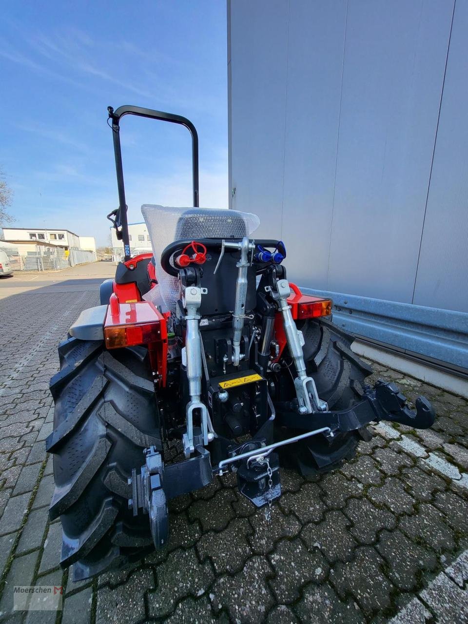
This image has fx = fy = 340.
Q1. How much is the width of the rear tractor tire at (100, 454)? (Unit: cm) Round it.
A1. 40 centimeters

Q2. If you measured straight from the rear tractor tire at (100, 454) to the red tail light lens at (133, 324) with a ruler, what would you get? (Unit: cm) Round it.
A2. 46 centimeters

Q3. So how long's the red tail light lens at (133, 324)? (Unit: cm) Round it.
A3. 24 centimeters

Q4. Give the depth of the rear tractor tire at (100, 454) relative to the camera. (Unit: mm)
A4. 1170 millimeters

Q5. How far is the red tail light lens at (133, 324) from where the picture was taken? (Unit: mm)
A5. 1281 millimeters

